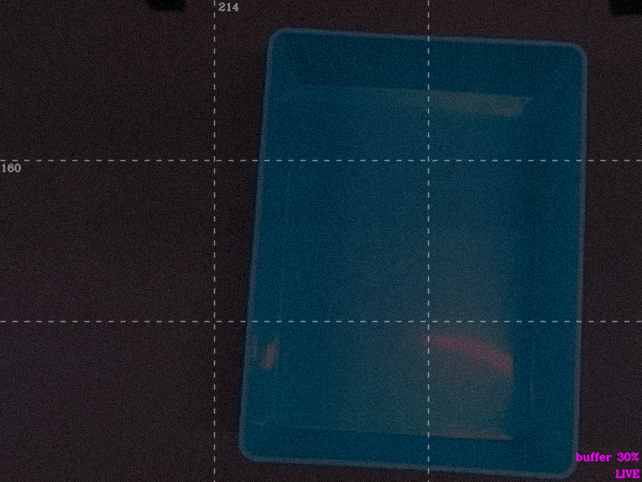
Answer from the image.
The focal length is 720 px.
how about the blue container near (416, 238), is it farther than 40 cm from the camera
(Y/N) Y
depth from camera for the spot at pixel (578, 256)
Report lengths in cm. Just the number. 51.2
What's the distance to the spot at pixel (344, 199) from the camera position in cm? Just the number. 62.6
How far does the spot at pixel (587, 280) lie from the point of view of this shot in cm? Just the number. 60.4
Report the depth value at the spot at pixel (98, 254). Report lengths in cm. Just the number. 63.5
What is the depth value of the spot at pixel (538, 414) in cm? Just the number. 57.9
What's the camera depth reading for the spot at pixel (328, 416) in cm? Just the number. 60.7
